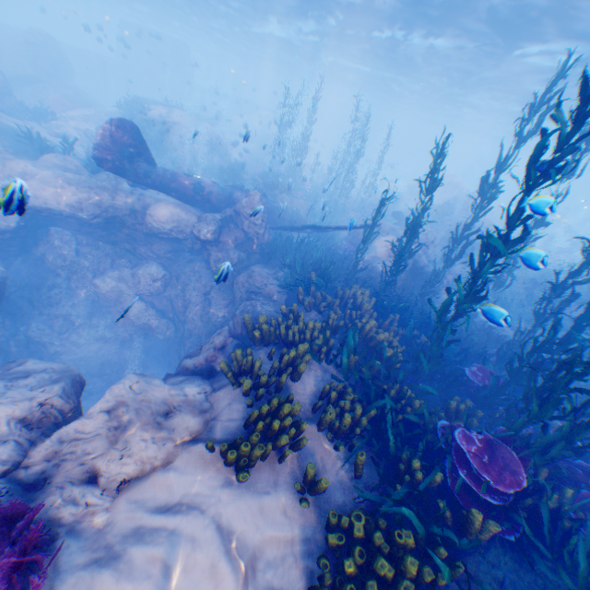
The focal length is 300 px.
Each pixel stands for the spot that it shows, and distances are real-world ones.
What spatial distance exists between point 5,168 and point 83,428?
12233 mm

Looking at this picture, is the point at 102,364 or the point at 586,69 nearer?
the point at 102,364

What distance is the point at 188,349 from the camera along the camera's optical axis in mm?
11953

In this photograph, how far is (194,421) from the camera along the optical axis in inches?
189

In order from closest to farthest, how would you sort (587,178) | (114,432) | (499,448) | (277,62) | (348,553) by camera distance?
(348,553) → (114,432) → (499,448) → (277,62) → (587,178)

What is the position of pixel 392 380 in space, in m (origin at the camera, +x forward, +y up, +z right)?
(7.14, -2.07, 2.36)

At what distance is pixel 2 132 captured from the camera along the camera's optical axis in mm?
13523

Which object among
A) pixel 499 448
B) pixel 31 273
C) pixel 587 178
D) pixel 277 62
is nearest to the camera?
pixel 499 448

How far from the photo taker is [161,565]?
3.51m

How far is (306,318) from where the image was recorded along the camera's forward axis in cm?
828

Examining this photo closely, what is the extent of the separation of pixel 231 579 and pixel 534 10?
75.7ft

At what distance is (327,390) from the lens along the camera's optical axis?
19.7 feet

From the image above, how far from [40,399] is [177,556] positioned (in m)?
3.23

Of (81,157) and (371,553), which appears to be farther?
(81,157)

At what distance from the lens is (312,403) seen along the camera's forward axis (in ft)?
18.5

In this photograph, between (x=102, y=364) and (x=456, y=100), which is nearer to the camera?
(x=102, y=364)

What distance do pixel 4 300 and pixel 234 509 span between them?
13792mm

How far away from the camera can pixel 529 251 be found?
20.4ft

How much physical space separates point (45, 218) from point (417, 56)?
2886 cm

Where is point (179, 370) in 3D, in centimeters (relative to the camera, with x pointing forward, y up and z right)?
(678, -173, -266)

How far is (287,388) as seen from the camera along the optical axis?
590 cm

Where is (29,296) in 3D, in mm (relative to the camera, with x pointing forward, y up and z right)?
(11961, -56, -10784)

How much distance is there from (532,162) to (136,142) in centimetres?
1158
